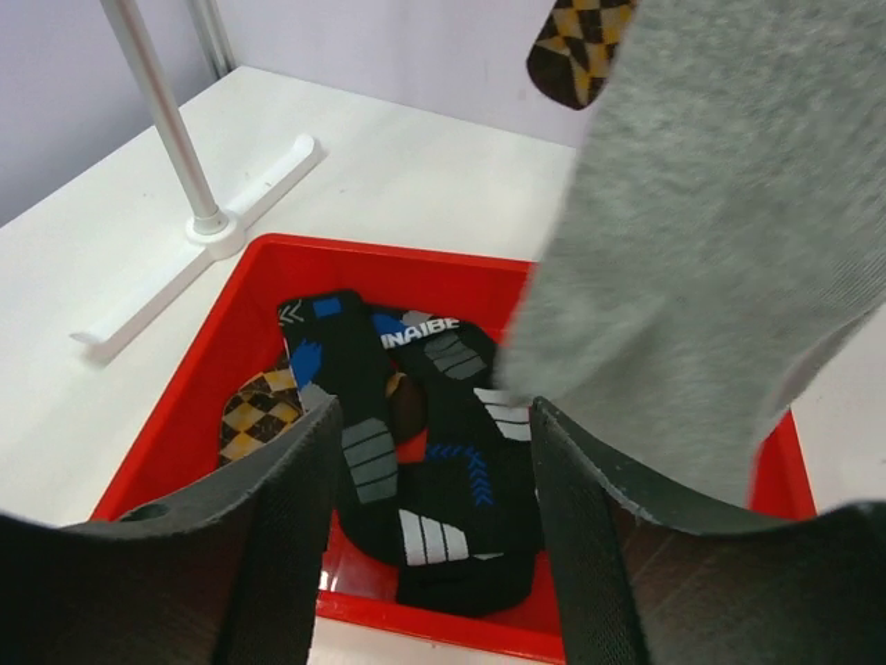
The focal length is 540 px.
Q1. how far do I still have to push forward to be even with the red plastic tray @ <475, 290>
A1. Only counting the approach direction, the red plastic tray @ <475, 290> is forward of the fingertip plane by 25.6 centimeters.

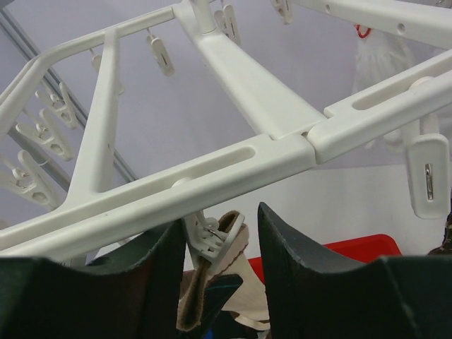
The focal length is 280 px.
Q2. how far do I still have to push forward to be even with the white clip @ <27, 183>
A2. Only counting the approach direction, the white clip @ <27, 183> is forward of the fingertip plane by 4.3 centimeters.

